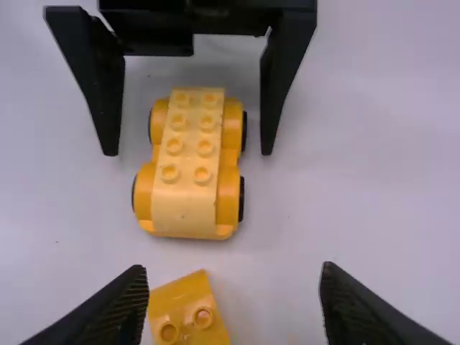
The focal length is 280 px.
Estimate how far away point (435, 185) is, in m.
0.184
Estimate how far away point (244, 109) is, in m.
0.209
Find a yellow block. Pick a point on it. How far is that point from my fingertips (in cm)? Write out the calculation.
Where the fingertips would meet: pixel (232, 279), depth ≈ 9.5 cm
Yellow block: pixel (185, 311), depth ≈ 12.8 cm
Ahead = object depth - fingertip depth = 12.8 - 9.5 = 3.3 cm
Right of the fingertips ≈ -2.2 cm
Down from the fingertips ≈ 2.7 cm
Distance = sqrt(ahead^2 + right^2 + down^2) = sqrt(3.3^2 + (-2.2)^2 + 2.7^2) = 4.8 cm
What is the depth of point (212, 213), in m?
0.138
